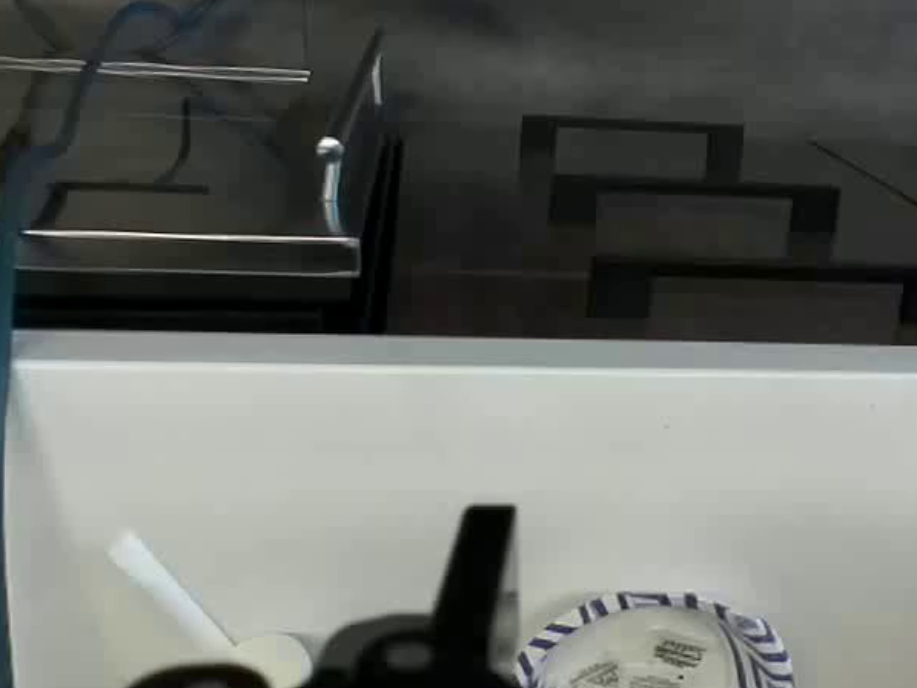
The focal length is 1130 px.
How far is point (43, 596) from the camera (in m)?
0.518
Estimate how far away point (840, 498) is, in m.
0.558
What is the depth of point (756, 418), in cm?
53.4
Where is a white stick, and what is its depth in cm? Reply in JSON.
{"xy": [135, 556], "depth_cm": 51.3}
